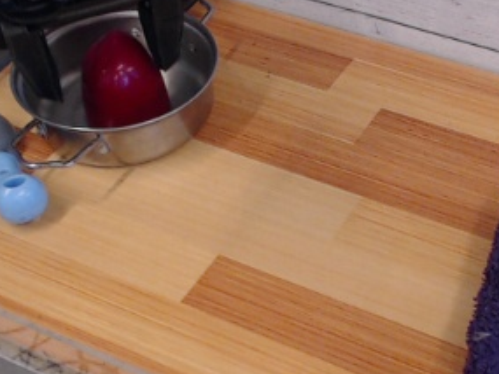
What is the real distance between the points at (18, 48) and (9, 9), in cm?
1.7
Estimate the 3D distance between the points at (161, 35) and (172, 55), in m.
0.015
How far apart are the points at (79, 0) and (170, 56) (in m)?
0.052
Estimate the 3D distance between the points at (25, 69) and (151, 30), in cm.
6.2
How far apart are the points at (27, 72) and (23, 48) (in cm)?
1.5
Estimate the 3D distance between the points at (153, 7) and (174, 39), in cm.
2.4
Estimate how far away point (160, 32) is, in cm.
48.8
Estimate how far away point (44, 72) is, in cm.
48.0
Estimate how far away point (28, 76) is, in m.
0.478
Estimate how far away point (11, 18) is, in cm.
45.8
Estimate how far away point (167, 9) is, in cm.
47.9
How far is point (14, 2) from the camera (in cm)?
45.9
